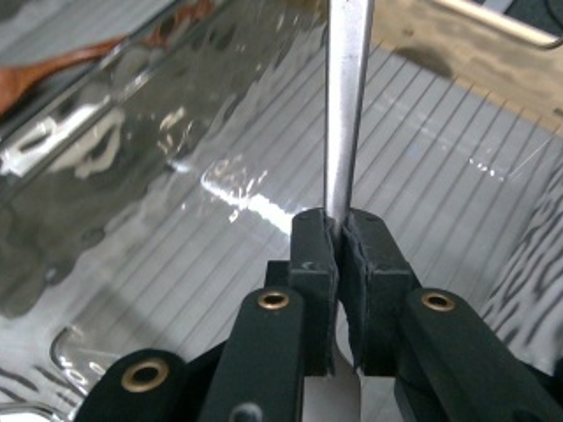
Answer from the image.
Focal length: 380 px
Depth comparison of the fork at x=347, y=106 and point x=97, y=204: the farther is point x=97, y=204.
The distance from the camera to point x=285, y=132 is 21.1cm.
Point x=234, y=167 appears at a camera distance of 20.3cm.
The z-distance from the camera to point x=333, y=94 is 8.3cm.
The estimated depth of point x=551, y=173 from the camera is 19.3cm.
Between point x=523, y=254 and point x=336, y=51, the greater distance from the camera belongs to point x=523, y=254.
